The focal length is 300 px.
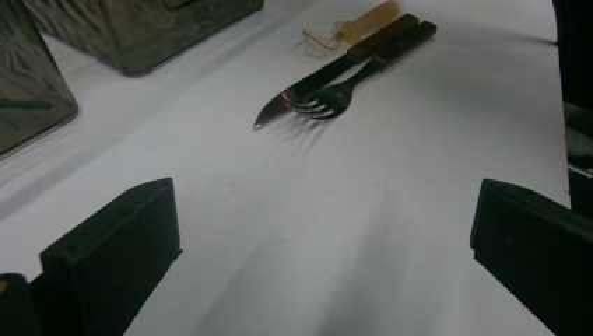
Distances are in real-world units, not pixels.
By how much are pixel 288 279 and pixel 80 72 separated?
186 millimetres

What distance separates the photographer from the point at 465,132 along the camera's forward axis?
0.20m

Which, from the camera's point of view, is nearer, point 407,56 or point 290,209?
point 290,209

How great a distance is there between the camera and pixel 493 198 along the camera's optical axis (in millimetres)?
76

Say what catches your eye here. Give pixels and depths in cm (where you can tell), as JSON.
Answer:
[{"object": "clear plastic spoon", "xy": [350, 27]}, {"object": "fork", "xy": [336, 95], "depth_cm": 20.5}, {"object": "knife", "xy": [315, 87], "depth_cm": 20.6}]

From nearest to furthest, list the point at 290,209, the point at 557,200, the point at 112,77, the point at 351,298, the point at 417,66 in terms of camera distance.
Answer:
the point at 351,298
the point at 290,209
the point at 557,200
the point at 112,77
the point at 417,66

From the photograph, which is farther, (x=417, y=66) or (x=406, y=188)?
(x=417, y=66)

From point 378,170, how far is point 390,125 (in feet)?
0.14

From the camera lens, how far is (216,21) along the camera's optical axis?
0.23m

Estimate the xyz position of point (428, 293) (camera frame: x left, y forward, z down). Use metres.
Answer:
(-0.057, 0.131, 0.054)

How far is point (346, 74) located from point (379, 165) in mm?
84

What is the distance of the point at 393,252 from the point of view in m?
0.14

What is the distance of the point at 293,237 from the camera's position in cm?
14.0

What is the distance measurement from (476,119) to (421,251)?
12.0cm

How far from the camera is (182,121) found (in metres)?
0.18

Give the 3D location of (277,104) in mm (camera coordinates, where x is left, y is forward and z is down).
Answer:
(12, 193, -40)

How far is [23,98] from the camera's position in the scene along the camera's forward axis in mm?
143

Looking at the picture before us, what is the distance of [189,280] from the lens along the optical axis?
12.3 cm
